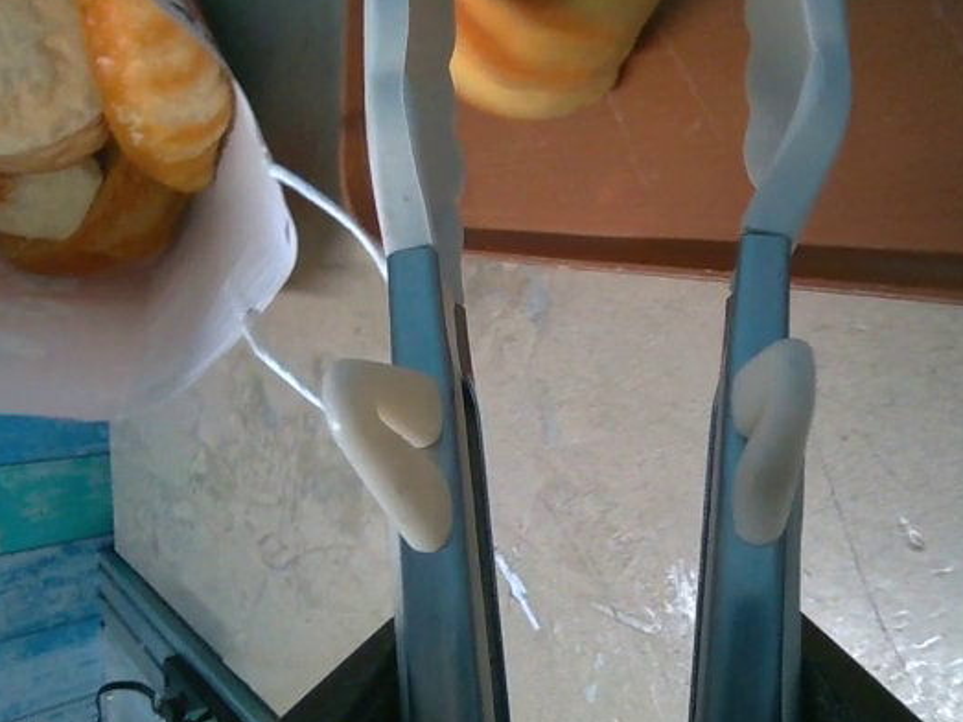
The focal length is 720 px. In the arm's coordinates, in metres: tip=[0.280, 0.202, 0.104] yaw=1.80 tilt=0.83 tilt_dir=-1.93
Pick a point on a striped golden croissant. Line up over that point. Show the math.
Striped golden croissant: pixel (545, 32)
Spot straight below the gripper: (597, 647)
Offset right in the picture ~ -0.055 m
Offset up in the picture ~ 0.109 m
Picture right, in the arm's axes = (cos(yaw), sin(yaw)) = (cos(1.80), sin(1.80)) = (-0.227, 0.974)
Picture up, in the arm's axes = (-sin(yaw), cos(yaw)) = (-0.974, -0.227)
Move = offset right * picture right + offset up * picture up = -0.055 * (-0.227, 0.974) + 0.109 * (-0.974, -0.227) = (-0.094, -0.078) m
New position = tip + move = (0.280, 0.202) + (-0.094, -0.078) = (0.186, 0.124) m
Distance to move = sqrt((-0.094)**2 + (-0.078)**2) = 0.122 m
Lined up to begin with (within 0.02 m)? 0.122 >= 0.02, so no
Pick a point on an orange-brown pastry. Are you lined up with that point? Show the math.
Orange-brown pastry: pixel (166, 91)
Spot straight below the gripper: (597, 647)
Offset right in the picture ~ -0.277 m
Offset up in the picture ~ 0.153 m
Picture right, in the arm's axes = (cos(yaw), sin(yaw)) = (cos(1.80), sin(1.80)) = (-0.227, 0.974)
Picture up, in the arm's axes = (-sin(yaw), cos(yaw)) = (-0.974, -0.227)
Move = offset right * picture right + offset up * picture up = -0.277 * (-0.227, 0.974) + 0.153 * (-0.974, -0.227) = (-0.086, -0.305) m
New position = tip + move = (0.280, 0.202) + (-0.086, -0.305) = (0.194, -0.103) m
Distance to move = sqrt((-0.086)**2 + (-0.305)**2) = 0.317 m
Lined up (within 0.02 m)? 0.317 >= 0.02, so no
